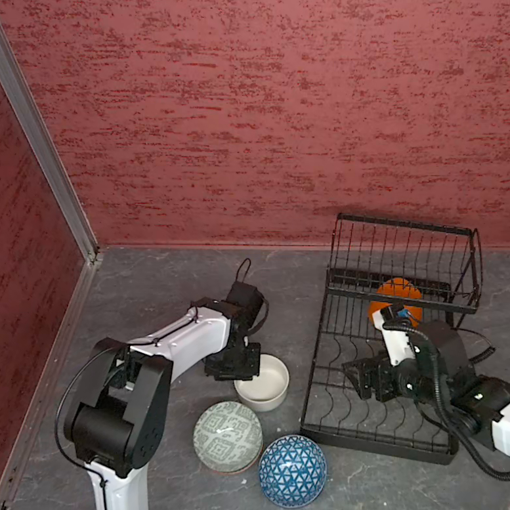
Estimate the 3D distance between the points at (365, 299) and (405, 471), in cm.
32.8
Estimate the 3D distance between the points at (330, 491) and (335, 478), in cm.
2.4
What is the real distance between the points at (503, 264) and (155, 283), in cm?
88.3
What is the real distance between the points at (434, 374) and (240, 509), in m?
0.439
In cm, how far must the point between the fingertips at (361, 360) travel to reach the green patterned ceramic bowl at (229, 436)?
28.0
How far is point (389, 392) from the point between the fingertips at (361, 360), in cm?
10.5
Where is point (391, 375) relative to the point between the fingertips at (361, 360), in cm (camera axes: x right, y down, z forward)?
3.2, 0.9, -10.0
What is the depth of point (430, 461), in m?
0.877
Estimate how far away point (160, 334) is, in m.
0.601
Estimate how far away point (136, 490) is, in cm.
59.0
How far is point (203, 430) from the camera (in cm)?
84.7
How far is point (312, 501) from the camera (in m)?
0.764
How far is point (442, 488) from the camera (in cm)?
85.7
